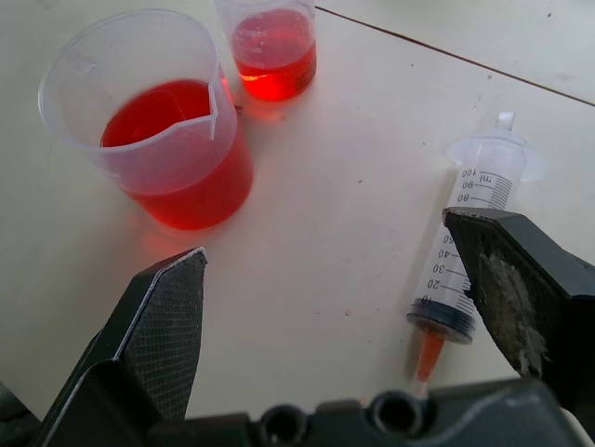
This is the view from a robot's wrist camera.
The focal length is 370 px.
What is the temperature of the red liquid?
Can't tell from the photo

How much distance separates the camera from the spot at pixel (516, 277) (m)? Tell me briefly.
Maybe 0.069 m.

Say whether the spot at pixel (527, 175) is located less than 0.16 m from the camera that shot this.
no

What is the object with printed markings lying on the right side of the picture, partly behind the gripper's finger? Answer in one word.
Syringe

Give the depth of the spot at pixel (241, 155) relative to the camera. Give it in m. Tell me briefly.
That's 0.226 m.

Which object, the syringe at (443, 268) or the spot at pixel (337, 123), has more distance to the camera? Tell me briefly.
My answer is the spot at pixel (337, 123).

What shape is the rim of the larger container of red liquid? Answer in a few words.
Round with a spout

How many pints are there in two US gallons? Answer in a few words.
16 pints

